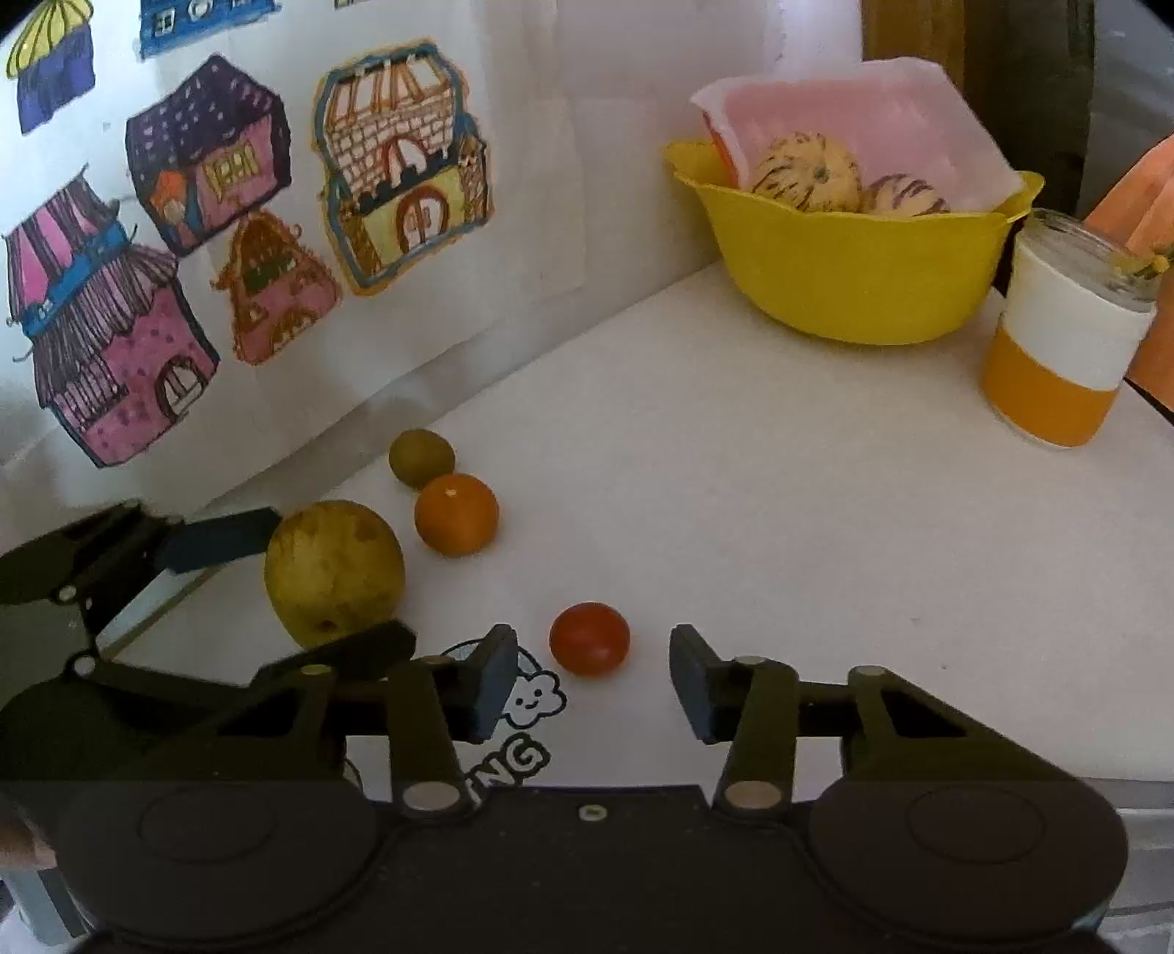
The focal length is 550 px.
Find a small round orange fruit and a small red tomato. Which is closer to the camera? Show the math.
Small round orange fruit: pixel (454, 508), depth ≈ 20.4 cm
Small red tomato: pixel (588, 634), depth ≈ 16.7 cm
Comparison: 16.7 < 20.4
Closer to the camera: small red tomato
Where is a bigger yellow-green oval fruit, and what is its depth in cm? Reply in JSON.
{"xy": [332, 558], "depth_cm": 16.1}
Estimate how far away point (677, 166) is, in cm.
27.2
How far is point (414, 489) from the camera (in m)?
0.24
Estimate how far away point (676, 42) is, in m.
0.24
